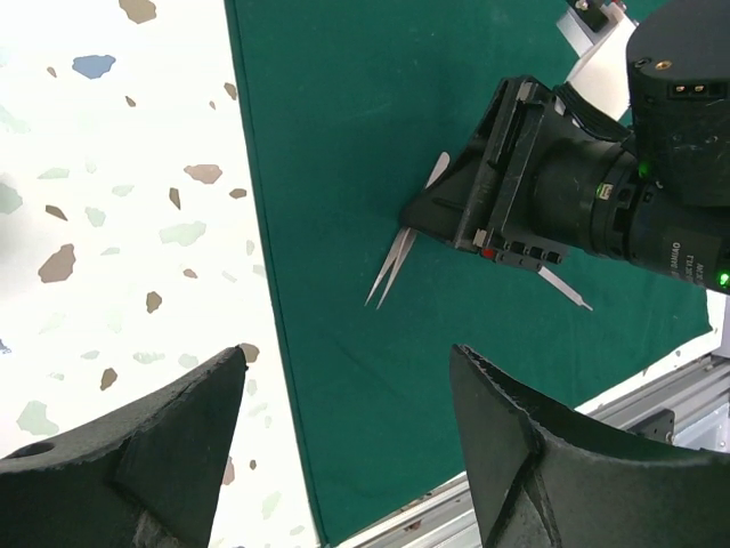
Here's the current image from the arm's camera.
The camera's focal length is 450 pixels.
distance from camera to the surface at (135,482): 3.0 inches
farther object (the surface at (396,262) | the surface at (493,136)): the surface at (396,262)
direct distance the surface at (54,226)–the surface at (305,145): 5.7 inches
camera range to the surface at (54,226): 8.8 inches
